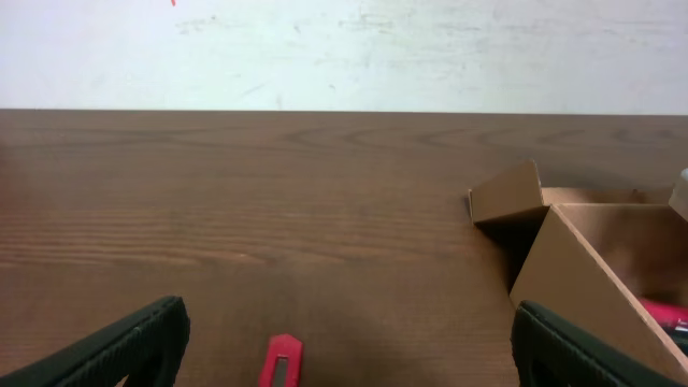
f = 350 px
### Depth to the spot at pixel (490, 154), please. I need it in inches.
Estimated at 19.7 in.

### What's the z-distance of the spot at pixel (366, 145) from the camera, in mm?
Looks like 509 mm.

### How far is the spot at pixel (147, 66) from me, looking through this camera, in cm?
Depth: 54.3 cm.

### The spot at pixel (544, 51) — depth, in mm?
553 mm, roughly.

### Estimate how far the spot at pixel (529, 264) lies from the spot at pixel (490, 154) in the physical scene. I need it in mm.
It's about 269 mm.

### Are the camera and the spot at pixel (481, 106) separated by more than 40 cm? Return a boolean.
True

